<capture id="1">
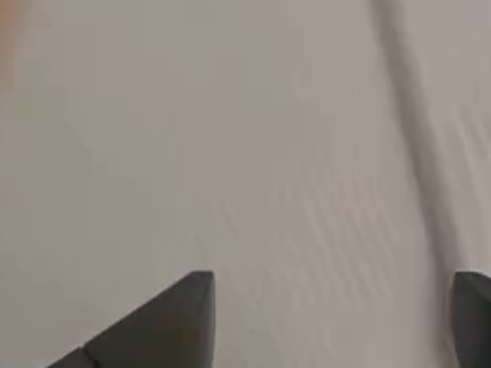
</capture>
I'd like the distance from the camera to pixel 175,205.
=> Depth: 17.1 cm.
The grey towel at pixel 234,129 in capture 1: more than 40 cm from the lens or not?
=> No.
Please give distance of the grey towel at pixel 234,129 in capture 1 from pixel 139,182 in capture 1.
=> About 3.1 cm.
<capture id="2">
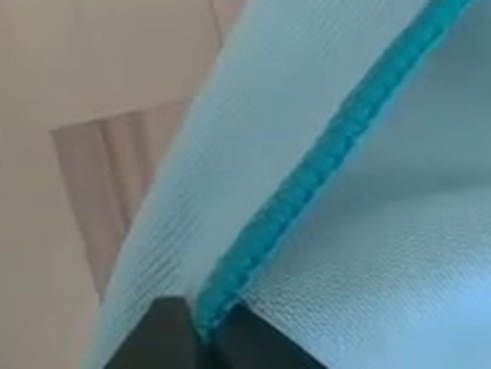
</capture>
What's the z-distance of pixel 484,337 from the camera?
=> 18.4 cm.
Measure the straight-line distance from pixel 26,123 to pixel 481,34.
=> Around 10.1 cm.
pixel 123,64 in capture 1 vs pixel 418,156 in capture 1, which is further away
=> Pixel 418,156 in capture 1 sits farther back.
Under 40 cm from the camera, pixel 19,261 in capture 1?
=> Yes.
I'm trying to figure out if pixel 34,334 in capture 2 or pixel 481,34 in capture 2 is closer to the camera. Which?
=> The nearer one is pixel 481,34 in capture 2.
